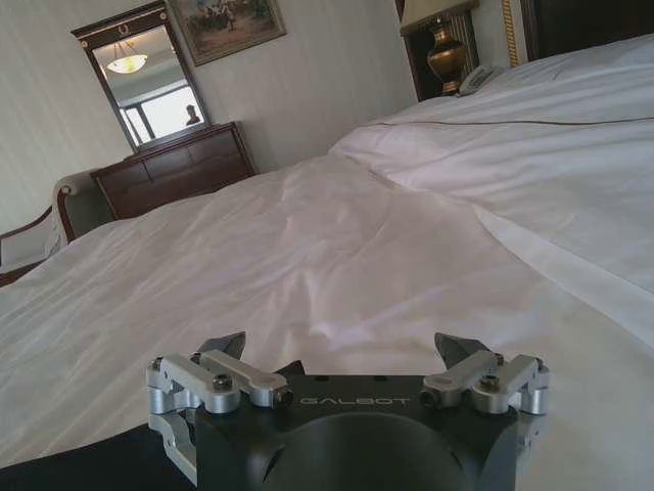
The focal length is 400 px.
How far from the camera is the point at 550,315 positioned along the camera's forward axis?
0.32 meters

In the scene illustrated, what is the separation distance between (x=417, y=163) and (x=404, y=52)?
119.00 inches

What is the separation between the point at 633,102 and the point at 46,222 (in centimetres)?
393.2

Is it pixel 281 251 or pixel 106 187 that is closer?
pixel 281 251

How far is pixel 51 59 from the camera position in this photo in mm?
3101

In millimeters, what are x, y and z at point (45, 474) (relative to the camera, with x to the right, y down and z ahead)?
(-229, 186, 329)

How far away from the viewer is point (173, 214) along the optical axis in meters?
1.33

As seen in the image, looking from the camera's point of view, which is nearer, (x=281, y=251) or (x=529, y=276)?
(x=529, y=276)

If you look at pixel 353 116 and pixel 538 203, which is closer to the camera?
pixel 538 203

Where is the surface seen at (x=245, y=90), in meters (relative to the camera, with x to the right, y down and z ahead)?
(-0.639, -1.324, 3.339)

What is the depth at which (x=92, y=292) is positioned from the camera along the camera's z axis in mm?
767

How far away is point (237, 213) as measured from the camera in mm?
1036

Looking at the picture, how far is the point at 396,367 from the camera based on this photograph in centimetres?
32.9

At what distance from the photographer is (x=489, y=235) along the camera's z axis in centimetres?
48.0

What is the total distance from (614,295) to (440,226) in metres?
0.27

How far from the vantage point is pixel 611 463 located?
0.21 metres

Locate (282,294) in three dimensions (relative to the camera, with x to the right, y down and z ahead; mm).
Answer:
(-52, 59, 524)

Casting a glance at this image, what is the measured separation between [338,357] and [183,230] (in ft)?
2.71

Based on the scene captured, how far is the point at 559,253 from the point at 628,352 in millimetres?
108

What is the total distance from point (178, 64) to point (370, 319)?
342.6 centimetres

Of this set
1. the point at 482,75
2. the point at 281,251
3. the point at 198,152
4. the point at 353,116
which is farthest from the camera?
the point at 353,116

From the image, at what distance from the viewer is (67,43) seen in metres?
3.08

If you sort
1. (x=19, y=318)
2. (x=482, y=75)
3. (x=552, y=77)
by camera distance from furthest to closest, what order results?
(x=482, y=75)
(x=552, y=77)
(x=19, y=318)
